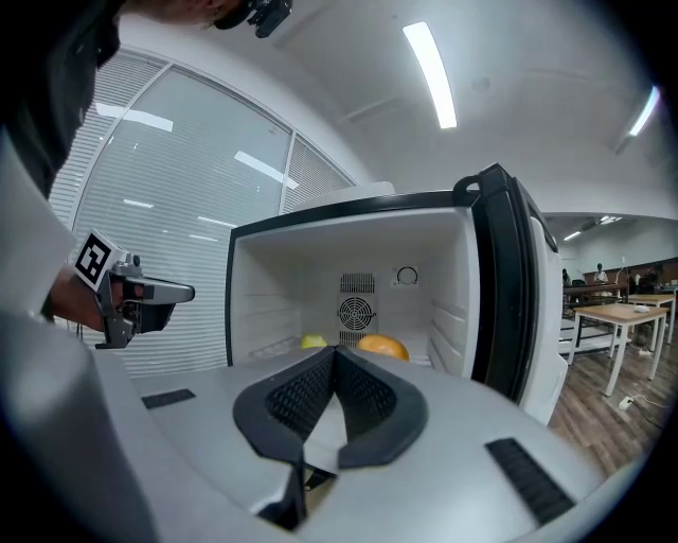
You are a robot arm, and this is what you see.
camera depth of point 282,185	102.8 centimetres
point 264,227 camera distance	25.1 centimetres
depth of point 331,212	20.4 centimetres
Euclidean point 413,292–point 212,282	87.1 centimetres
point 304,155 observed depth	121.0 centimetres
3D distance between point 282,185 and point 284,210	19.2 centimetres
